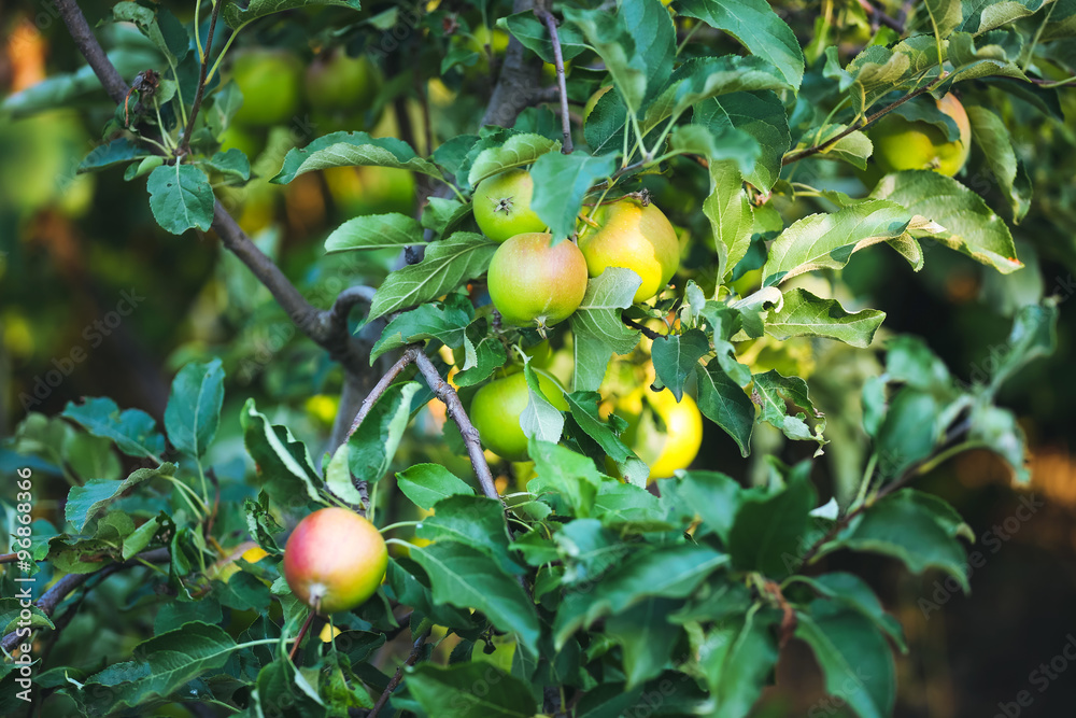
### How long does the green leaf at <637, 585> measure from end to end? I need it in inches. Answer in a sentence.
The overall length of the green leaf at <637, 585> works out to 3.6 inches.

### Any idea how wide the clustered apple at <922, 141> is? I need it in inches. Answer in a sentence.
To fit around the clustered apple at <922, 141>, the fingers should spread 2.0 inches.

### I'd like to know which is nearer the camera: the curved branch at <859, 126> or the ripening apple at <335, 560>. Answer in a sentence.
For the curved branch at <859, 126> versus the ripening apple at <335, 560>, closer to the camera is the ripening apple.

